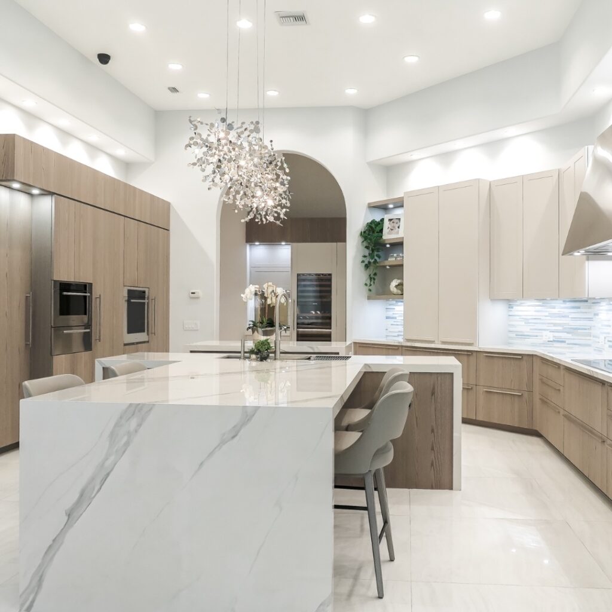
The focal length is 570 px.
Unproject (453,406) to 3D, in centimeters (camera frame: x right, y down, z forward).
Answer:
(94, 64, 366)

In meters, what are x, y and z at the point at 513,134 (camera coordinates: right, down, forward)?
(2.11, -1.74, 5.84)

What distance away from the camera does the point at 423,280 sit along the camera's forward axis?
6266 millimetres

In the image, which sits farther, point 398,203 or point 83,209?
point 398,203

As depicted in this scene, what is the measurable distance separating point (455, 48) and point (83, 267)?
156 inches

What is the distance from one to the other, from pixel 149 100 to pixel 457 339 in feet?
14.6

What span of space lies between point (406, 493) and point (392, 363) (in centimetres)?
82

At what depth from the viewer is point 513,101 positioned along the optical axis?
5.50 m

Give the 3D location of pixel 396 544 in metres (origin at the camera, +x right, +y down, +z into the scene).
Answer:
(0.44, 1.17, 2.82)

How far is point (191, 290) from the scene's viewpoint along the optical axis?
7.01 meters

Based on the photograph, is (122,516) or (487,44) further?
(487,44)

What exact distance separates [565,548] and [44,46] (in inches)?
210

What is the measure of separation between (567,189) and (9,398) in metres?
4.98

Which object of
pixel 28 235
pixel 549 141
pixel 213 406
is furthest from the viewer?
pixel 549 141

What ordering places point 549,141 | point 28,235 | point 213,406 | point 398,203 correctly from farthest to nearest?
point 398,203 > point 549,141 > point 28,235 > point 213,406

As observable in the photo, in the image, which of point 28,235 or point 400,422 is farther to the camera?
point 28,235

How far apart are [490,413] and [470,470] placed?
1.52 m

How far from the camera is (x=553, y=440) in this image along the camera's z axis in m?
4.64

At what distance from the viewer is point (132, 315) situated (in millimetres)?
6074

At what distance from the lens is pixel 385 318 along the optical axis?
725cm

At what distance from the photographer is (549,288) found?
5281mm

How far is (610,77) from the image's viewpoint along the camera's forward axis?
430 centimetres

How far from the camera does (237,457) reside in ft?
6.66
